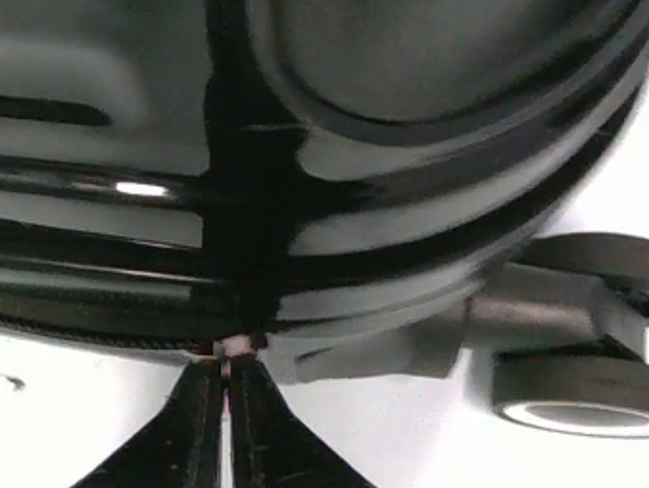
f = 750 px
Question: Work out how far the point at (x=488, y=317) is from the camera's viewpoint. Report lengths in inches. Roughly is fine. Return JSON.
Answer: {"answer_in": 9}

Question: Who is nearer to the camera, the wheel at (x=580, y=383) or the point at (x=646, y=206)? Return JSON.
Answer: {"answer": "wheel at (x=580, y=383)"}

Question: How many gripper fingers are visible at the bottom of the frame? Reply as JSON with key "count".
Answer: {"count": 2}

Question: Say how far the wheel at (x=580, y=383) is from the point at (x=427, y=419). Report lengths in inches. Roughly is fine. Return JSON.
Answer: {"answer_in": 2}

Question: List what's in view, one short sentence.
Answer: A glossy dark ridged object, a grey bracket with round dark wheel-like parts, black gripper fingers and a white surface.

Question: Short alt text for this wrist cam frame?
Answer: Gripper at the edge of a glossy dark object

